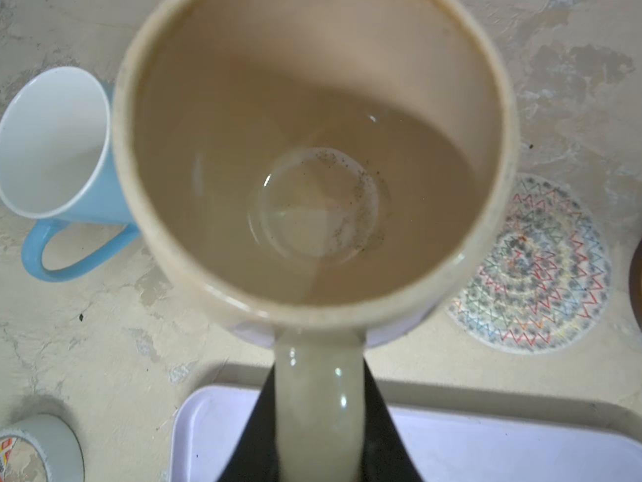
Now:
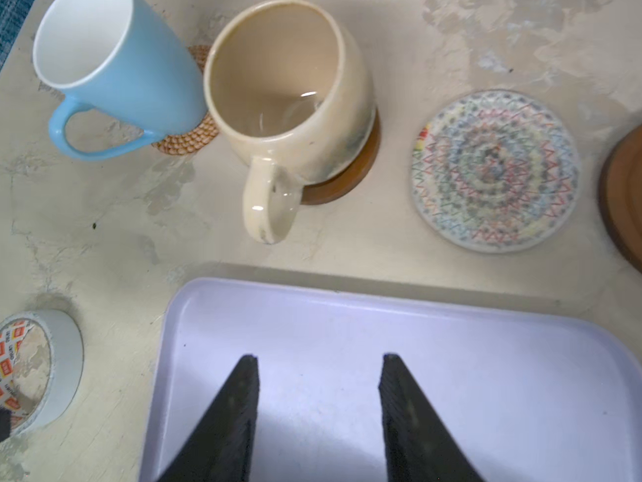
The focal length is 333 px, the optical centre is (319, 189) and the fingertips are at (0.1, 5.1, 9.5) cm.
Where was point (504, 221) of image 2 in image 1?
[535, 320]
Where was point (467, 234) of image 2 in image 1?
[496, 335]
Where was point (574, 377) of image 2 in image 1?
out of view
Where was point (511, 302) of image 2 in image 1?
[544, 406]
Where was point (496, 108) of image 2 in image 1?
[520, 193]
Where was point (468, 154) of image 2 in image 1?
[493, 244]
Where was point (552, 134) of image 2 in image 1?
[580, 224]
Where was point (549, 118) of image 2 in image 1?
[576, 206]
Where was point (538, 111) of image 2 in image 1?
[564, 198]
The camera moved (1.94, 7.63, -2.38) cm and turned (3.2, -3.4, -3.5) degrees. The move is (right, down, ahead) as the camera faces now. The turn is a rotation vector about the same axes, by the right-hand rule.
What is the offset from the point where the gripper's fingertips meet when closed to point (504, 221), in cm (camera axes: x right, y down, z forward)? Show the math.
Match in image 1: (535, 320)
Lens distortion: small
Without the rotation = (535, 320) rotated by (-3.2, 3.4, 3.5) degrees = (561, 363)
Shift in y = 363 - 221 = 142 px
Pixels from centre = 363 - 189 = 174 px
Depth = (focal length × move down - pixels from centre × move ahead) / shift = (333 × 7.63 - 174 × (-2.38)) / 142 = (2540.79 - (-414.12)) / 142 = 2954.91 / 142 = 20.8 cm
Right of the camera ≈ 11.6 cm
Down from the camera ≈ 1.8 cm
From the fingertips = (right, down, depth) - fingertips = (11.6, 1.8, 20.8) - (0.1, 5.1, 9.5) = (11.5, -3.3, 11.3) cm
Would the fingertips close on that exact spot? no
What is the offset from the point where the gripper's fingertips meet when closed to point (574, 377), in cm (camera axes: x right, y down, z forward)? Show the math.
Match in image 1: out of view, so can't triangulate
Depth ≈ 19.4 cm
Right of the camera ≈ 14.9 cm
Down from the camera ≈ 10.3 cm
From the fingertips = (right, down, depth) - fingertips = (14.9, 10.3, 19.4) - (0.1, 5.1, 9.5) = (14.8, 5.2, 9.9) cm
Would the fingertips close on that exact spot? no
